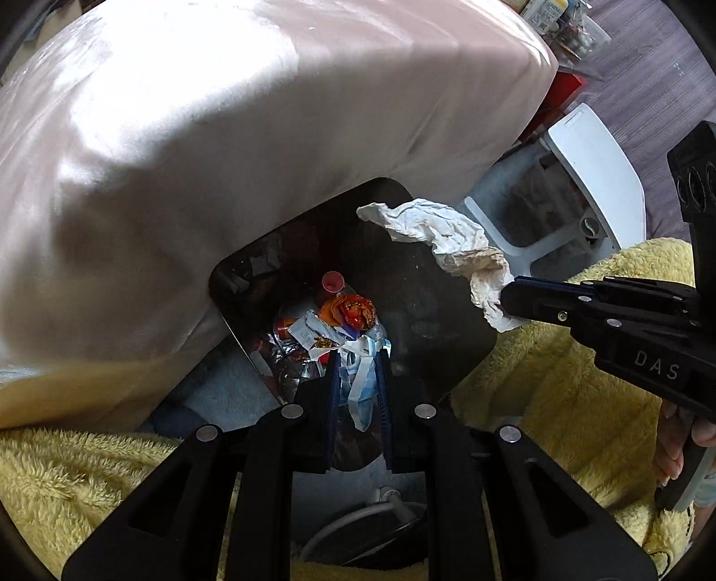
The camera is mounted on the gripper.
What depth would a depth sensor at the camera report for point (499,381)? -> 27.5 cm.
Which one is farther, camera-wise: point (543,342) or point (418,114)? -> Point (543,342).
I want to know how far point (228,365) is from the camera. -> 37.5 cm.
